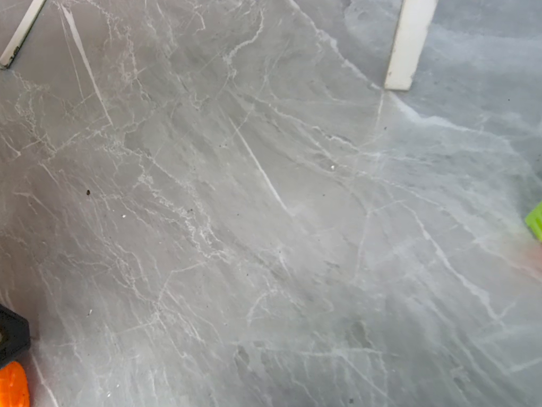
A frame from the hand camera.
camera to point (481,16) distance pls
~0.220 metres

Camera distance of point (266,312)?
~0.165 metres

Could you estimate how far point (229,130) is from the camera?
~0.208 metres

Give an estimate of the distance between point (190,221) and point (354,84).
~0.112 metres

